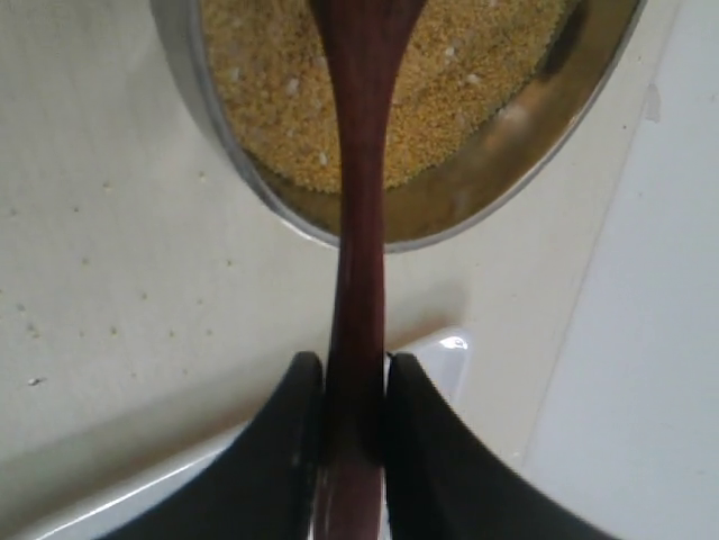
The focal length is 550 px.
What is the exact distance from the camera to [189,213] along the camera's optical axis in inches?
7.09

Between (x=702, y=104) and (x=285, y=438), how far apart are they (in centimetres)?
33.0

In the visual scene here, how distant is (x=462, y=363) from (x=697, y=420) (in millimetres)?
180

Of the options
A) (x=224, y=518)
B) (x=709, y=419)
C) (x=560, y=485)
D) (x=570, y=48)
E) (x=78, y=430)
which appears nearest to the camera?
(x=224, y=518)

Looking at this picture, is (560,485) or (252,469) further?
(560,485)

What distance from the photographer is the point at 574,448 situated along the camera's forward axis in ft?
1.64

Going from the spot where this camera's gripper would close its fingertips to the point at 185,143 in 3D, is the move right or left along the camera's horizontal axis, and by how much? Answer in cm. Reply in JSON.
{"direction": "left", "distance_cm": 5.1}

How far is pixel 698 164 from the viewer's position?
1.083 ft

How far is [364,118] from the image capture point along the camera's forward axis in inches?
3.91

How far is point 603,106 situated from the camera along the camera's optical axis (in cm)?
31.2

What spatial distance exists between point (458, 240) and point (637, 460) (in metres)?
0.29

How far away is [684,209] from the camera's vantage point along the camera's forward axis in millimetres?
345

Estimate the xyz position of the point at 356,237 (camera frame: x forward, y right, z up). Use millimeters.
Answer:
(101, 0, 2)

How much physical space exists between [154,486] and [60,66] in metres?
0.18

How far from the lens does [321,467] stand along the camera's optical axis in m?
0.10

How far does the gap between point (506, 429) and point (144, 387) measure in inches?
14.47

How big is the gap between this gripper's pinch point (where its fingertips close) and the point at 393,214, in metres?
0.06

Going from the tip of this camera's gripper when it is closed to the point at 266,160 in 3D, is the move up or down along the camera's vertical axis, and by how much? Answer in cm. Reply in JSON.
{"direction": "up", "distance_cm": 5.3}

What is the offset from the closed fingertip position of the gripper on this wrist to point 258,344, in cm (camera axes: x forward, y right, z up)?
(11.3, -4.1, -0.9)

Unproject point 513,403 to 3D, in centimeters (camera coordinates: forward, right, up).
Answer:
(46.9, 13.2, -13.2)

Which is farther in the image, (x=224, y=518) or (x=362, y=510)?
(x=362, y=510)

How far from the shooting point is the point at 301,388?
9.8 cm

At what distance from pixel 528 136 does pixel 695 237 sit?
23.2 centimetres

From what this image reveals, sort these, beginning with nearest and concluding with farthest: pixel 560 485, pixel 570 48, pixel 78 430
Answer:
pixel 570 48 < pixel 78 430 < pixel 560 485

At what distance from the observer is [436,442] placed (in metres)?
0.08

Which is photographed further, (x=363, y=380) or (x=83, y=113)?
(x=83, y=113)

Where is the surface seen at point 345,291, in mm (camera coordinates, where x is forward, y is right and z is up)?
(102, -2, -8)
